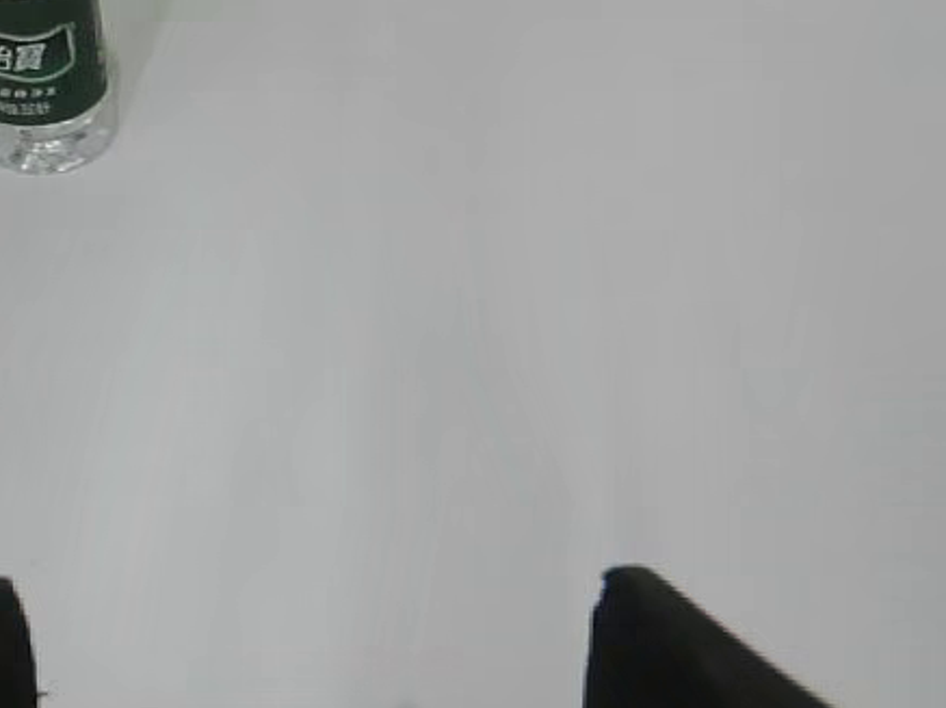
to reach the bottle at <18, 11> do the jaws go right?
No
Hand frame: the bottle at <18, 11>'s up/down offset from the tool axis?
Up: 54 mm
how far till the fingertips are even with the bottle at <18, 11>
281 mm
